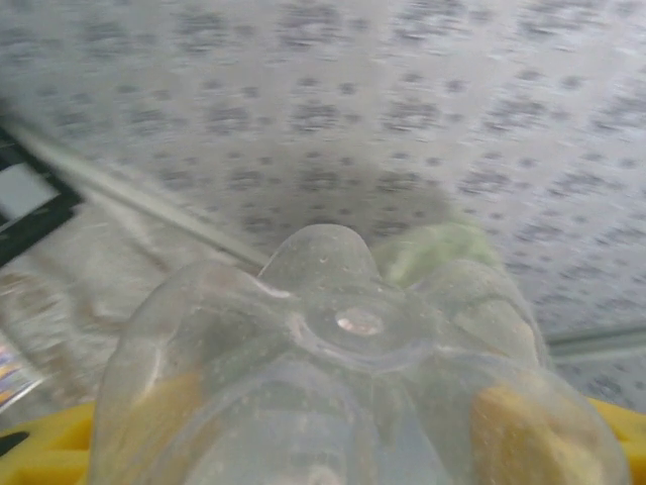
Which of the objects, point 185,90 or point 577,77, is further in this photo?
point 185,90

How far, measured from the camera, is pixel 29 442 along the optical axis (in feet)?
0.201

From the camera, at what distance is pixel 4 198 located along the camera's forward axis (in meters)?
0.347

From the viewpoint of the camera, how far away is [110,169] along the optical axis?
46.5 centimetres

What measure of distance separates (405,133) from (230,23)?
0.174 m

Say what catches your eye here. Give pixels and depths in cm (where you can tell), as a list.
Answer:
- wall (404, 101): 33.9 cm
- clear bottle (342, 383)

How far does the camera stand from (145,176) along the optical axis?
0.474 metres

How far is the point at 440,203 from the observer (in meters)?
0.444

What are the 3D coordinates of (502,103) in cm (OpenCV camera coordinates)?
(14.5, -11.6, 32.7)

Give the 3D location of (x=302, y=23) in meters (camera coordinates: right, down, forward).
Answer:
(-0.019, -0.163, 0.293)

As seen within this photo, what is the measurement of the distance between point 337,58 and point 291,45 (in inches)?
1.48

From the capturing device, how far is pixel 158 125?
40.1 cm

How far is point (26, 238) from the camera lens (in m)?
0.354

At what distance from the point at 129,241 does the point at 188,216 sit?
8.3 centimetres

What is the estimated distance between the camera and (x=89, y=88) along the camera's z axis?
0.371m

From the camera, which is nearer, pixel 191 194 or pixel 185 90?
pixel 185 90

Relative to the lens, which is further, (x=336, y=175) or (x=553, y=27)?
(x=336, y=175)

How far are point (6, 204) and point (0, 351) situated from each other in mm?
126
